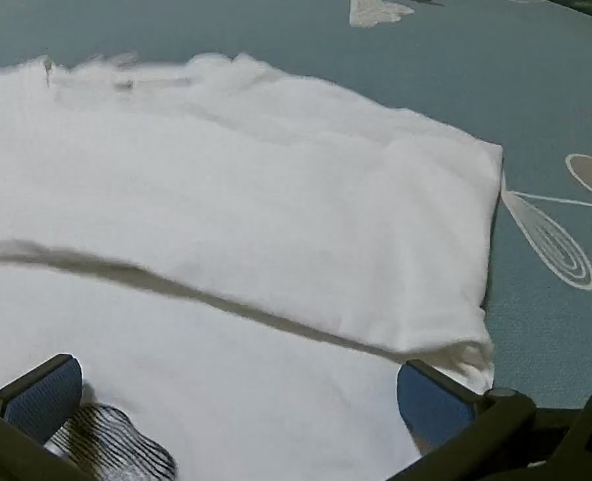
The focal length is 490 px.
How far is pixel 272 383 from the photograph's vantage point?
0.150 m

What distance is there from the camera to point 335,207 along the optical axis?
0.684ft

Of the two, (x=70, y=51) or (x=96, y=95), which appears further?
(x=70, y=51)

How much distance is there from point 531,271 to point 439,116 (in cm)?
14.0

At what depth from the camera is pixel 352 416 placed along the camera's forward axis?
0.466 ft

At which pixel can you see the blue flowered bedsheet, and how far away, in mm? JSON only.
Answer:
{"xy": [555, 93], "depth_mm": 361}

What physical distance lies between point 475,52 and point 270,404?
389mm

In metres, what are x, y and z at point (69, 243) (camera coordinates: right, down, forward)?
(-0.093, 0.001, 0.187)

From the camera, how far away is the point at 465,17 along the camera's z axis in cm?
50.6

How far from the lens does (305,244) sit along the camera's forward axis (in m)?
0.189

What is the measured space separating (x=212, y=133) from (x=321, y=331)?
14.2 centimetres

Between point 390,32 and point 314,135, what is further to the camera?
point 390,32

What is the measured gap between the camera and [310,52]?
0.377m

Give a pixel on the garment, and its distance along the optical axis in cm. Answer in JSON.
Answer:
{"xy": [193, 191], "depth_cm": 21.8}

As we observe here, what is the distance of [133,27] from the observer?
0.434 m

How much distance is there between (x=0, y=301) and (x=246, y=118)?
0.171m

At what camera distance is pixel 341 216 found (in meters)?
0.204

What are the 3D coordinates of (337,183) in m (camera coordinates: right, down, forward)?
(0.019, -0.026, 0.224)
